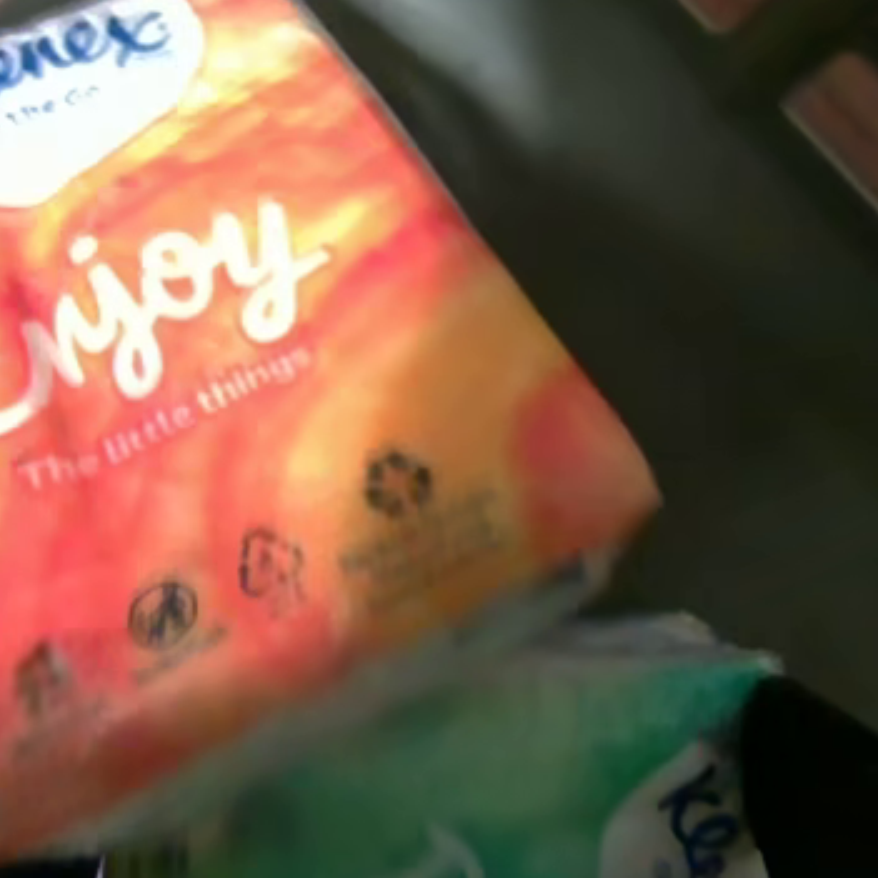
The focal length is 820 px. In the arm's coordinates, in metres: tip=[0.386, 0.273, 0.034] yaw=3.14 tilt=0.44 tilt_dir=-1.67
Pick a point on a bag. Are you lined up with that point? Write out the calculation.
Bag: pixel (176, 551)
Going straight down, the gripper lands at: (415, 726)
Offset right in the image ≈ -0.020 m
Offset up in the image ≈ 0.026 m
Image right, in the arm's axes = (cos(yaw), sin(yaw)) = (cos(3.14), sin(3.14)) = (-1.000, 0.002)
Image up, in the arm's axes = (-sin(yaw), cos(yaw)) = (-0.002, -1.000)
Move = offset right · image right + offset up · image up = -0.020 · (-1.000, 0.002) + 0.026 · (-0.002, -1.000) = (0.020, -0.026) m
Goal = tip + move = (0.386, 0.273) + (0.020, -0.026) = (0.406, 0.247) m
Distance to move = √(0.020² + (-0.026)²) = 0.033 m
Lined up (within 0.02 m)? 0.033 ≥ 0.02, so no
